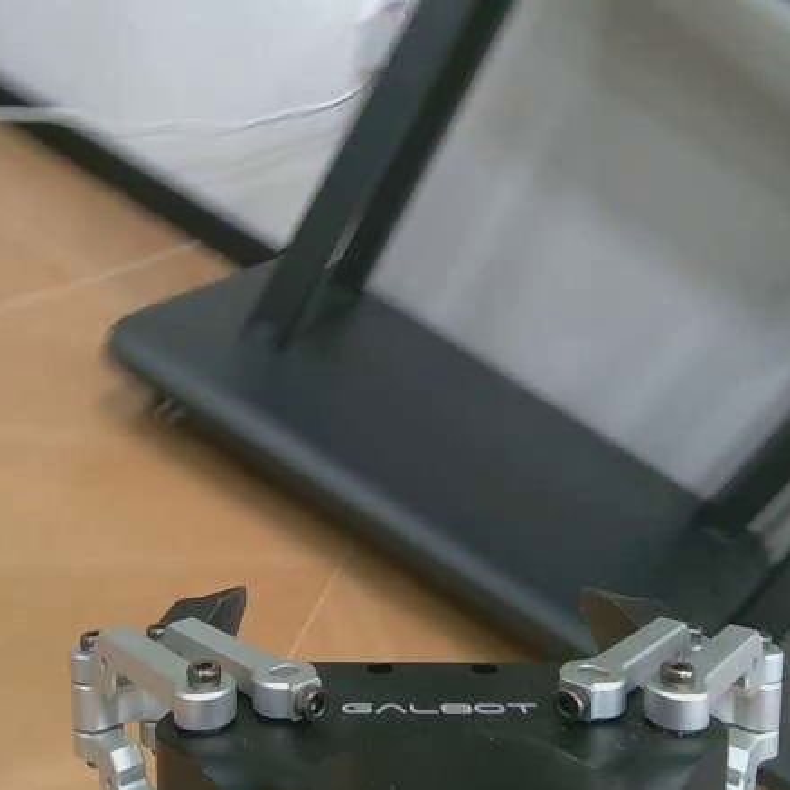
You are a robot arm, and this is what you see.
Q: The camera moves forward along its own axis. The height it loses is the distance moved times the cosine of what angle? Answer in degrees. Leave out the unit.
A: 65
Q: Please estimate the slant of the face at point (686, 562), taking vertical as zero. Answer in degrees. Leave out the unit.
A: 88
